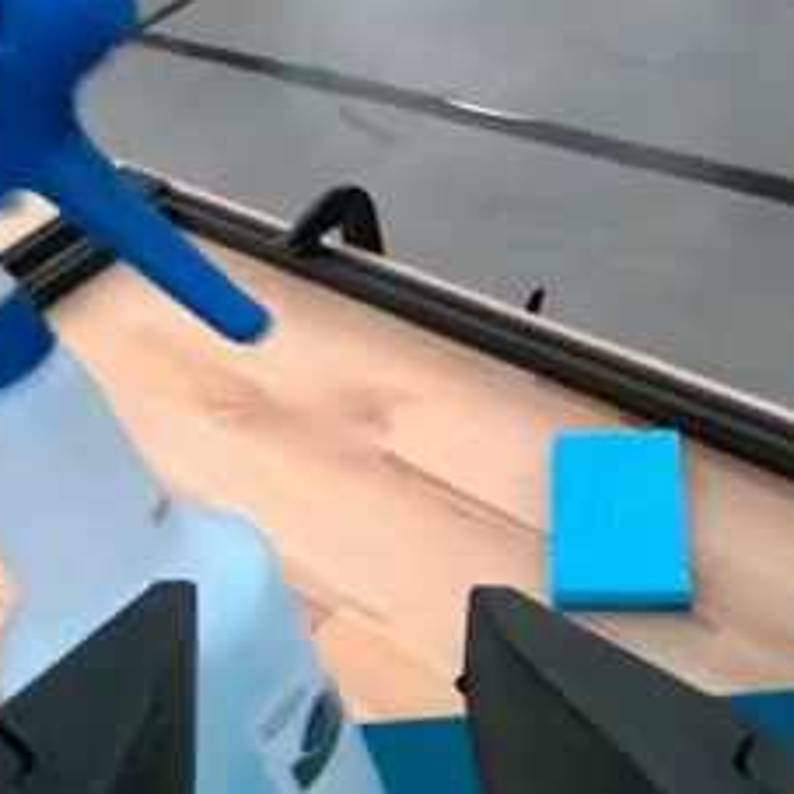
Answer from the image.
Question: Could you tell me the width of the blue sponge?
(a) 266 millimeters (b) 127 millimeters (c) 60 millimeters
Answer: (c) 60 millimeters

